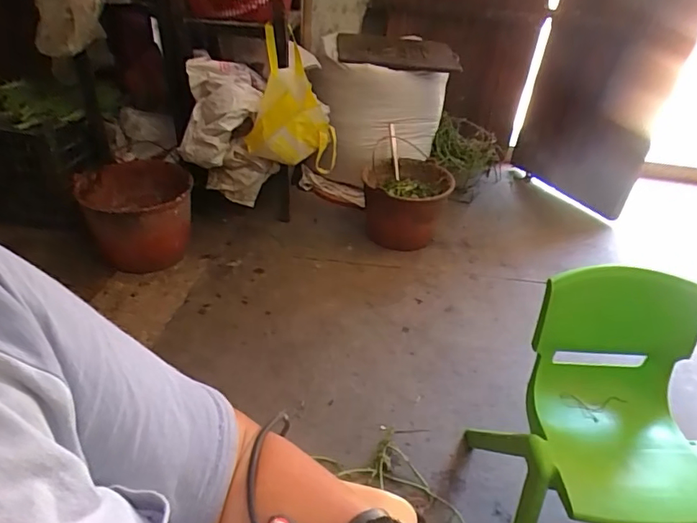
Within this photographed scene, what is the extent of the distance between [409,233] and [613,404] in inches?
35.00

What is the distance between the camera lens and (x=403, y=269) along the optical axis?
1.698 m

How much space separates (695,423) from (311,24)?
2.008 m

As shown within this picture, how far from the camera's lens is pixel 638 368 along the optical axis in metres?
0.960

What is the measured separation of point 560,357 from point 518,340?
0.495 m

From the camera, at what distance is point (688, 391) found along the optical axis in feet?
4.464

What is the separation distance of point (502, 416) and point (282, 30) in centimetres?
128.3

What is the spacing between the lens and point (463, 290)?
5.401 feet

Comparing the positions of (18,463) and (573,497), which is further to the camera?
(573,497)

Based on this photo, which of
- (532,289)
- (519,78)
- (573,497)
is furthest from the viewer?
(519,78)

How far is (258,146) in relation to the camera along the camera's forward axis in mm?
1685

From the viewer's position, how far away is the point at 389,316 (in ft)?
4.935

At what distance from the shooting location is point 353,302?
1.575 metres

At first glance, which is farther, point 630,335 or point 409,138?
point 409,138

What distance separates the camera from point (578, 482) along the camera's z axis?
0.816m

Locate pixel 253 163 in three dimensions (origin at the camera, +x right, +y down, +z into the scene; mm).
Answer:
(-328, -341, 1724)

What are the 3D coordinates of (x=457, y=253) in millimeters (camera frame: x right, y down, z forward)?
(393, -28, 1793)

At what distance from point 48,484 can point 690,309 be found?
39.18 inches

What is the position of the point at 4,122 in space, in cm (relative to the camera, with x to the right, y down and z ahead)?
(-116.4, -46.9, 168.2)

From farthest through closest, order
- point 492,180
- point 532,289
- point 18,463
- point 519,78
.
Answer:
point 492,180 > point 519,78 > point 532,289 > point 18,463

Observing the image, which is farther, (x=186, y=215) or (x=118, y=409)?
(x=186, y=215)

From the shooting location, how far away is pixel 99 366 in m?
0.255

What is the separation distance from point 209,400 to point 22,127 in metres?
1.769
